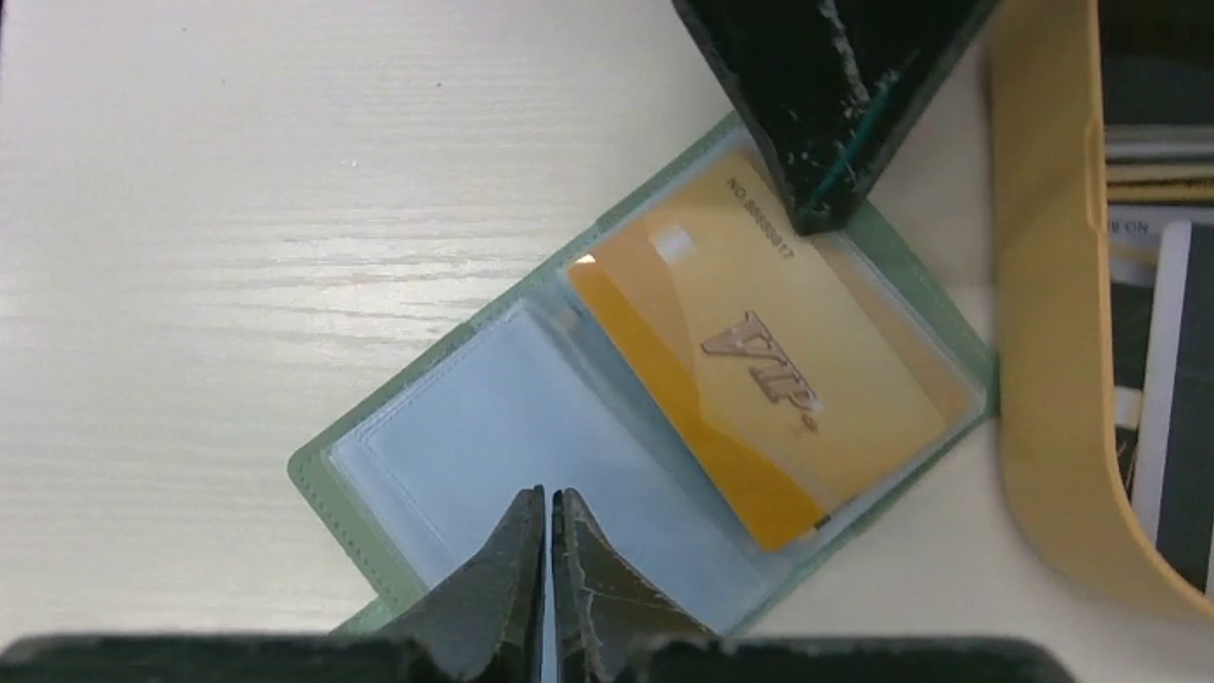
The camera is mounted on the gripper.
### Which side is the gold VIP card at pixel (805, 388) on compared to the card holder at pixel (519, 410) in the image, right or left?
right

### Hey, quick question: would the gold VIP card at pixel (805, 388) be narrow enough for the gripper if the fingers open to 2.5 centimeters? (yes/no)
no

